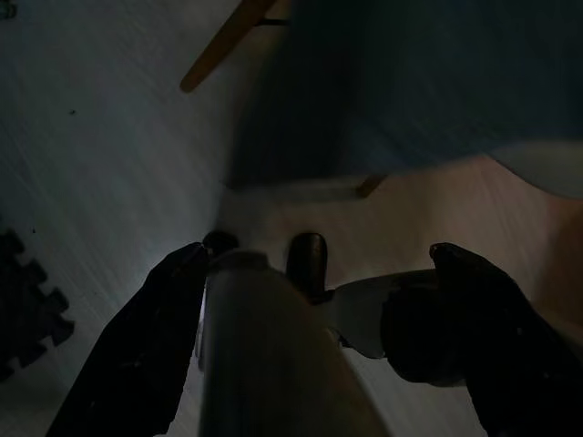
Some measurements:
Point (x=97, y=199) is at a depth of 0.537 metres.
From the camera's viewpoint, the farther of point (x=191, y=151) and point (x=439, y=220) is point (x=439, y=220).
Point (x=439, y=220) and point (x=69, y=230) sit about 0.603 metres from each other.
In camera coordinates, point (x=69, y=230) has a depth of 0.527 metres.
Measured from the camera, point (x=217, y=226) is 0.577 metres away.
